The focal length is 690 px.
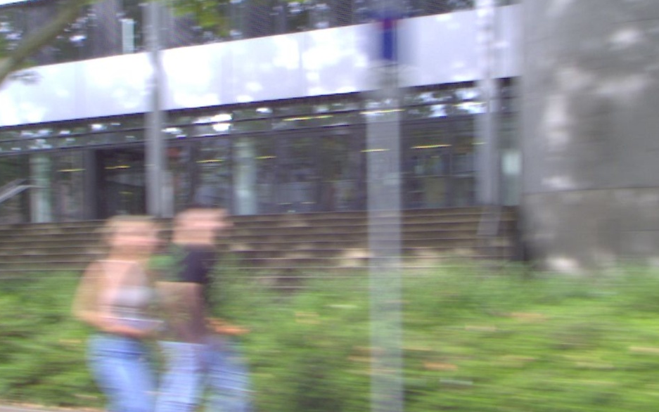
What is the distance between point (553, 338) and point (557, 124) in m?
8.09

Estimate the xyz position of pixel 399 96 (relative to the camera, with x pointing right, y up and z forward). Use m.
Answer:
(0.50, 0.73, 4.95)

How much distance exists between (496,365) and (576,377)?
1.88ft

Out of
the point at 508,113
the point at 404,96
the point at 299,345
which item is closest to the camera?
the point at 404,96

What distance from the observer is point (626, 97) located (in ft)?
39.3

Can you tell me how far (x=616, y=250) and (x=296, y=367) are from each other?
8343 millimetres

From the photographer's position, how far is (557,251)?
12419mm

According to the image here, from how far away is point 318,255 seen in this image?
1266cm

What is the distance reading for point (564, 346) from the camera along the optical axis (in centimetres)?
521

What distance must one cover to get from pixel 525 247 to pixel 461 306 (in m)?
7.48

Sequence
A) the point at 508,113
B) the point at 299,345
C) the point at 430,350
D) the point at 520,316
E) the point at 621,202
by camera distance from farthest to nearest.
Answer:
the point at 508,113, the point at 621,202, the point at 520,316, the point at 299,345, the point at 430,350

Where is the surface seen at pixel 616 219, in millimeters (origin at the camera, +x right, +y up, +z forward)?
(4888, -233, 11908)

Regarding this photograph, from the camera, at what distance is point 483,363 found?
524 centimetres

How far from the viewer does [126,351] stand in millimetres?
3942

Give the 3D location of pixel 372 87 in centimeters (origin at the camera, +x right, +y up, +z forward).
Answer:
(29, 76, 474)

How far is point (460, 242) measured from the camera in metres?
12.2

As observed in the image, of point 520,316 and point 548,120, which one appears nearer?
point 520,316

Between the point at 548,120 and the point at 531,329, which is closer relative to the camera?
the point at 531,329

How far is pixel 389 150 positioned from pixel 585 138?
60.0 feet

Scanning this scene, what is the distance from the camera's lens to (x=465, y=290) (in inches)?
246

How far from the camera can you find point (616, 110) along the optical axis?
474 inches

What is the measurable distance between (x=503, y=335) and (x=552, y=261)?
7.60 meters

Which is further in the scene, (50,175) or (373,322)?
(50,175)
